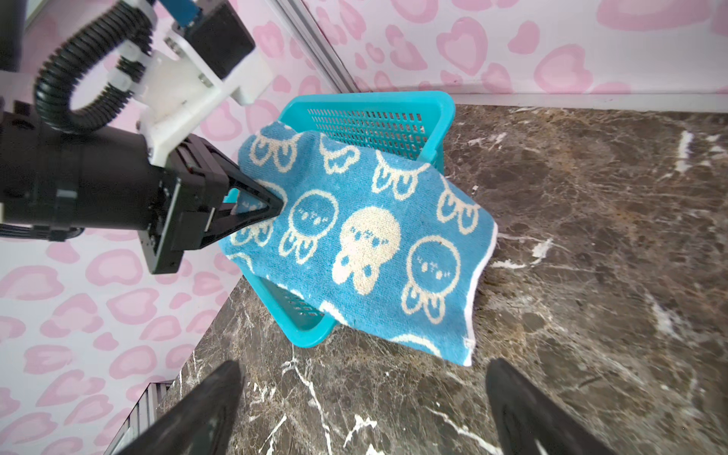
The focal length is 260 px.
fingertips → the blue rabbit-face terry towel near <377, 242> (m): 0.122
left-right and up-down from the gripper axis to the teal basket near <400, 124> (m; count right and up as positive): 0.050, 0.054
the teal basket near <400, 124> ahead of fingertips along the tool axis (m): 0.269
